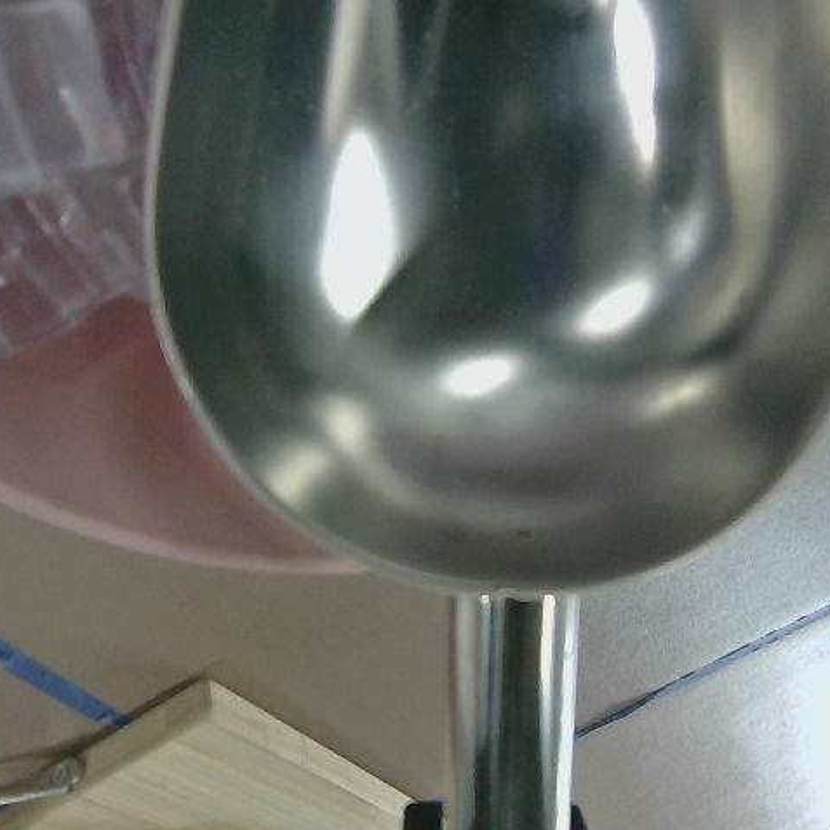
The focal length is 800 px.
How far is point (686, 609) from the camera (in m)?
0.388
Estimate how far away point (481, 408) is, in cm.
9.7
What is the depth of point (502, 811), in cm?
9.3
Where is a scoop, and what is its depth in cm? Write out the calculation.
Location: (514, 270)
Edges: (199, 416), (818, 416)
Size in the image = 818 − 199 = 619 px
True size ≈ 7.9 cm
Depth = focal length × true size ÷ size in the image = 800 × 7.9 ÷ 619 = 10.2 cm
